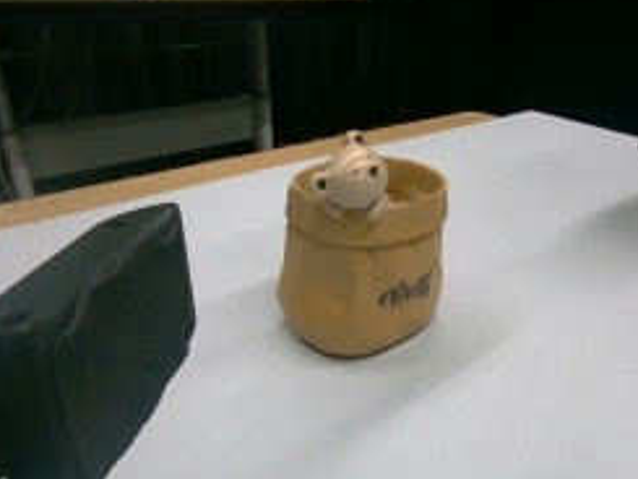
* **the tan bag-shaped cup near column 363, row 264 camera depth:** 25 centimeters.
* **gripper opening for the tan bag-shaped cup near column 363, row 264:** 8 centimeters.
